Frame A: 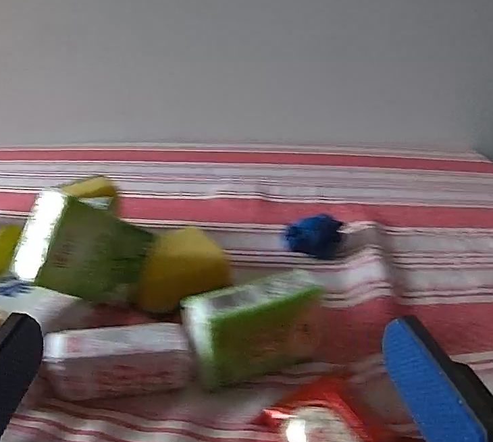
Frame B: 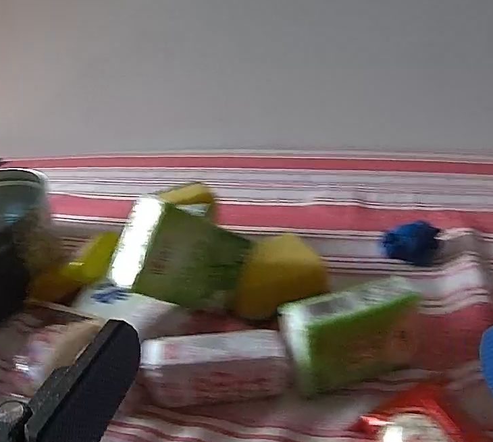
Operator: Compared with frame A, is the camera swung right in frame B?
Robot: no
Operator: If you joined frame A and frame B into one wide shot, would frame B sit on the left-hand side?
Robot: yes
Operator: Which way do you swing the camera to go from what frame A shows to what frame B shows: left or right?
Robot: left
